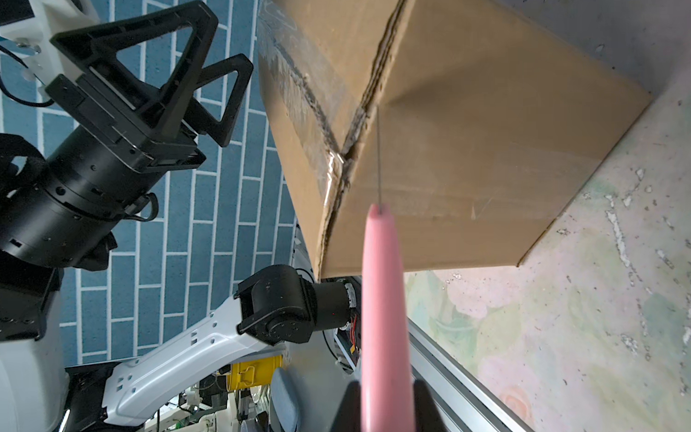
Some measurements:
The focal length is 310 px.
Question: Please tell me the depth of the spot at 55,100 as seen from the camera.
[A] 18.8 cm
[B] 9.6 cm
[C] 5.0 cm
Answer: [A]

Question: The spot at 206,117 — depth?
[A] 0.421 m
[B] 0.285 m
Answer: [B]

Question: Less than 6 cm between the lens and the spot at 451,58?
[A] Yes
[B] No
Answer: [B]

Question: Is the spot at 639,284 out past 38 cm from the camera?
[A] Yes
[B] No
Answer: [B]

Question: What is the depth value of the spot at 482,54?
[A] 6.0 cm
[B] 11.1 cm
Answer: [B]

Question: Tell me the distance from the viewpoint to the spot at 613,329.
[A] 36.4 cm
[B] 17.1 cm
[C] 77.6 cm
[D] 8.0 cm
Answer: [B]

